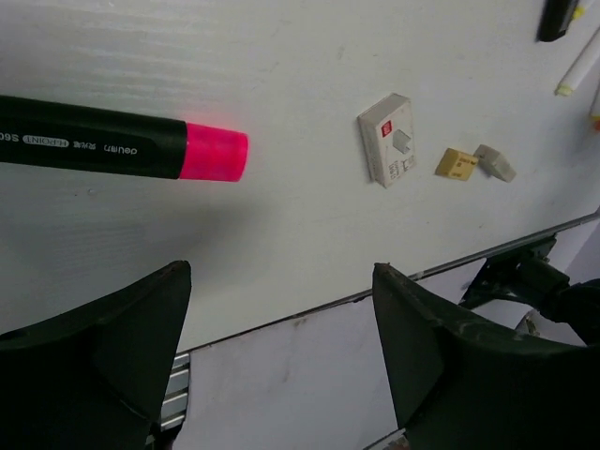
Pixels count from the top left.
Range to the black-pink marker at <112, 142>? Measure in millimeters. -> 147
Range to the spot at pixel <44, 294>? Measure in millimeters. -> 181
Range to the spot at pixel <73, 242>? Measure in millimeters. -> 175
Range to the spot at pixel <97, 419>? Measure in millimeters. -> 81
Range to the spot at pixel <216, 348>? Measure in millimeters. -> 276
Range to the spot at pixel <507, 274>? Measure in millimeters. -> 515
